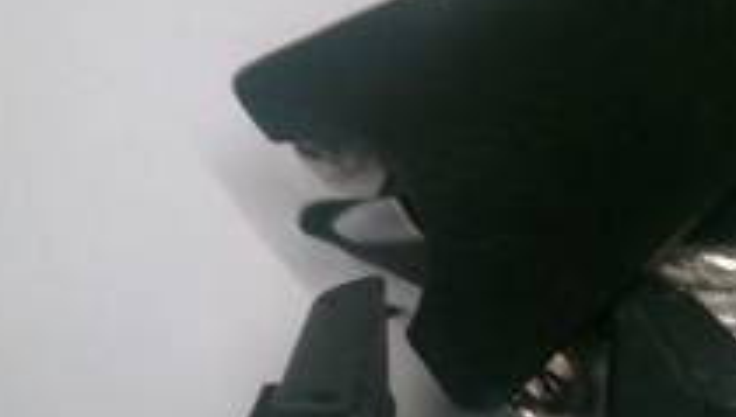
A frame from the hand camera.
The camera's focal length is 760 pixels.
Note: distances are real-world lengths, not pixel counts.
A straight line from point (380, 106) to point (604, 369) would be 5.1 cm long.
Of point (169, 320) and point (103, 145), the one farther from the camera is point (103, 145).
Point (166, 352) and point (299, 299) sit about 2.4 cm from each other.
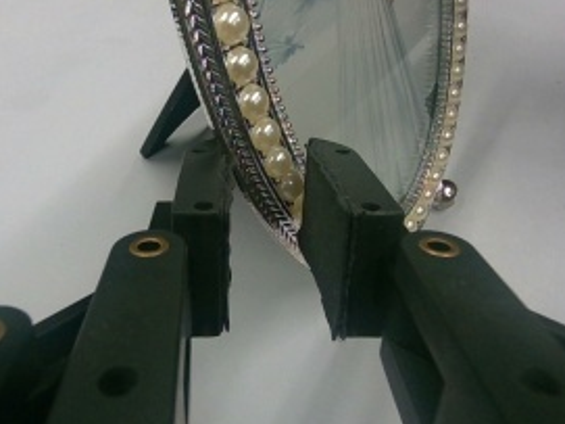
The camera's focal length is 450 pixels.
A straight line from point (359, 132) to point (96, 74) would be 17.0 cm long.
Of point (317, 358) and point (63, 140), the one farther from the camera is point (63, 140).
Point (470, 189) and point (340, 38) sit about 11.1 cm from each other.
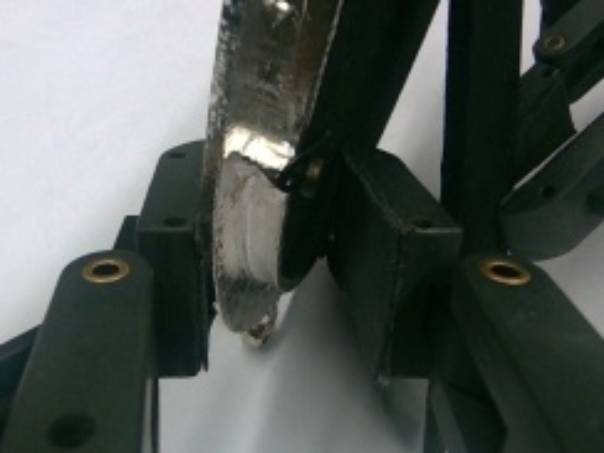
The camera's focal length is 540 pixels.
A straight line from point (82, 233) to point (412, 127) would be 13.5 cm long.
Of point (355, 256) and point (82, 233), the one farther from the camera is point (82, 233).
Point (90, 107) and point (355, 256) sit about 15.1 cm from each other.
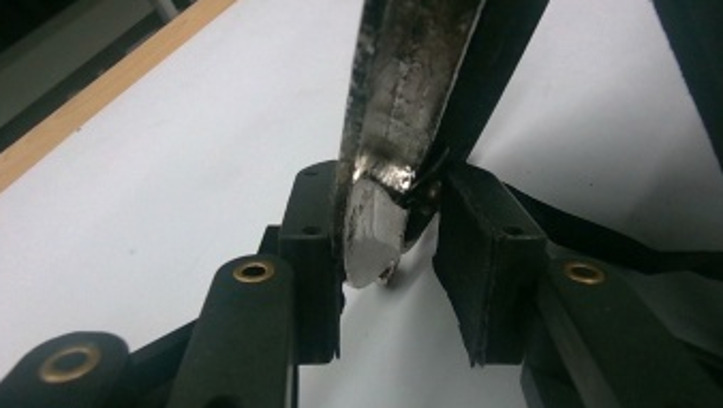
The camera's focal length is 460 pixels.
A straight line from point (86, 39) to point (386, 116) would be 168.3 cm long.
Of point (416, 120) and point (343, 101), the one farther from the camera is point (343, 101).
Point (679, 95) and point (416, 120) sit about 14.8 cm from each other.
